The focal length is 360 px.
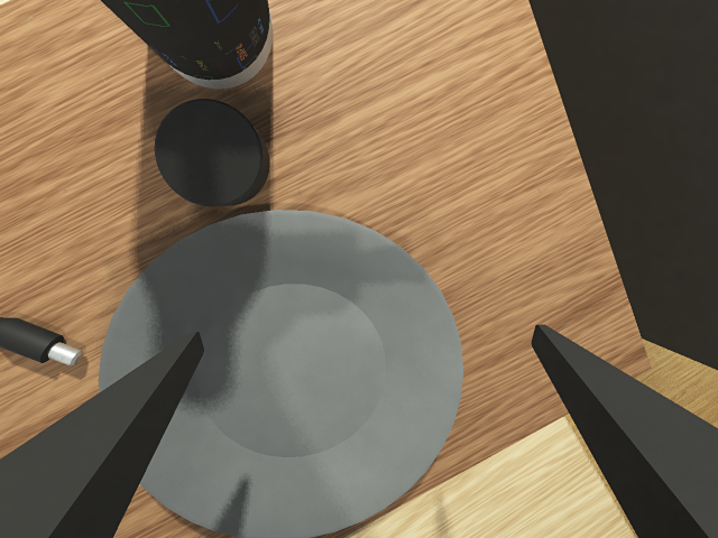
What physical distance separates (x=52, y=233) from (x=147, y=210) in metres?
0.051

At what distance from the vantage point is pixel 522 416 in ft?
0.825

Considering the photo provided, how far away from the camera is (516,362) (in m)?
0.243

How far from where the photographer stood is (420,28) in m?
0.196

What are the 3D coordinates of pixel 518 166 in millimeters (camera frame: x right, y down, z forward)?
(97, -62, 217)

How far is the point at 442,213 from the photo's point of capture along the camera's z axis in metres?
0.217

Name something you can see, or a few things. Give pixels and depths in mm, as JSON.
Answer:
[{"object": "plate", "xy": [292, 372], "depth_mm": 219}, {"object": "cylinder", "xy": [211, 154], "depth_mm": 166}, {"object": "plug", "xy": [36, 342], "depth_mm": 187}]

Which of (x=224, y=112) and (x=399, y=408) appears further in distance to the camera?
(x=399, y=408)

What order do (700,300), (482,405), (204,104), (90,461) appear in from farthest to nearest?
(700,300) > (482,405) > (204,104) > (90,461)

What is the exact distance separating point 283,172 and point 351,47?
7.6 cm

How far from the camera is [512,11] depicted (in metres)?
0.200

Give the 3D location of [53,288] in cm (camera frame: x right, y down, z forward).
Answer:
(-16.8, 1.1, 19.7)

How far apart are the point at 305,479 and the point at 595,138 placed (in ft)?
1.660

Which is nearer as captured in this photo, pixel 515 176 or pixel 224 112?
pixel 224 112

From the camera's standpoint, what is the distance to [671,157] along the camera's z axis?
38.3 cm

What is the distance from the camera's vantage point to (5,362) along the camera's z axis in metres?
0.201

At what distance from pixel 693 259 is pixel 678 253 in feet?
0.060

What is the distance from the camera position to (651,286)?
0.530 metres
